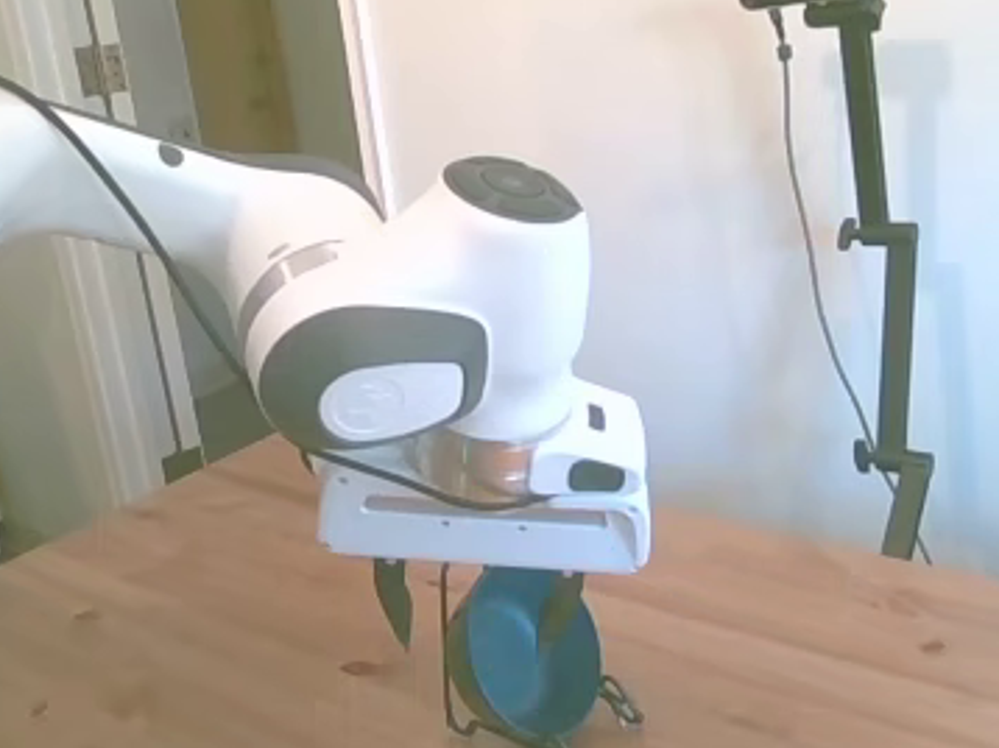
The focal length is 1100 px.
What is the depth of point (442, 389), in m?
0.517
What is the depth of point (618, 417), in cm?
62.0
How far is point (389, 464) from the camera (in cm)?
61.9
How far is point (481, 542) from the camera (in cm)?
64.7
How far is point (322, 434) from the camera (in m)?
0.511
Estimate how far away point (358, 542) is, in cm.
65.3
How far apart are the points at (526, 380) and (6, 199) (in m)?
0.255
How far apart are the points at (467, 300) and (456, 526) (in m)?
0.182
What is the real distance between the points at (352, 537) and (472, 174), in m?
0.247
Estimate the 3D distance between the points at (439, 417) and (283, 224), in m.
0.125
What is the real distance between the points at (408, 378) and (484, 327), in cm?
4.6
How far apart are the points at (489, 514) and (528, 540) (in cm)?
2.9
